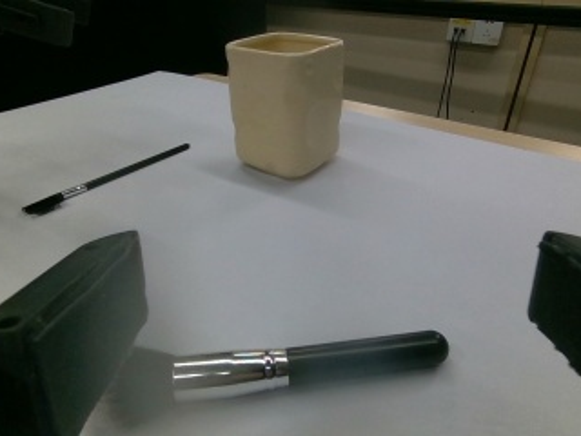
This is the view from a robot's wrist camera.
what is distance of the point at (29, 269) to the camera
Answer:
Close to 26.2 cm.
how far is it the point at (454, 200) to the point at (113, 253)
Answer:
Just about 29.8 cm.
Identify the one closer to the camera: the point at (376, 335) or the point at (454, 200).
Answer:
The point at (376, 335) is closest.
How far is the point at (560, 99) from me, looking through this camera?
Answer:
Roughly 127.3 cm from the viewpoint.
Work out how far the point at (169, 355) is from the camera's viewpoint.
Answer:
20.3 cm, roughly.
depth check: the point at (113, 253) beyond the point at (251, 242)? Reply YES or NO.
Answer:
NO.
need distance the point at (29, 269) to the point at (169, 355)
Answer:
12.9 cm
